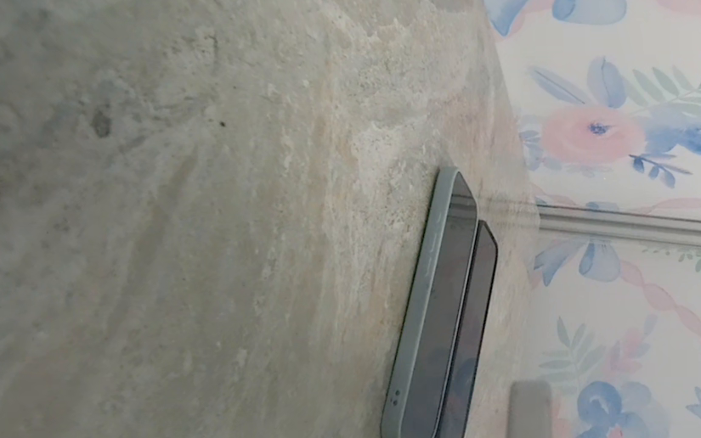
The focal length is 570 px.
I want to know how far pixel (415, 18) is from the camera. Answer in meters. About 0.290 meters from the camera.
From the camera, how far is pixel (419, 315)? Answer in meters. Somewhere near 0.318 meters.
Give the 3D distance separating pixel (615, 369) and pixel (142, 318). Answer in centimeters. ~74.7 centimeters
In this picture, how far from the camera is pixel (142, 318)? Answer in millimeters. The depth is 162 millimeters.
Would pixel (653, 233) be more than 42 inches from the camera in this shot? No.
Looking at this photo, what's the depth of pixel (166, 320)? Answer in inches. I'd estimate 6.6 inches.
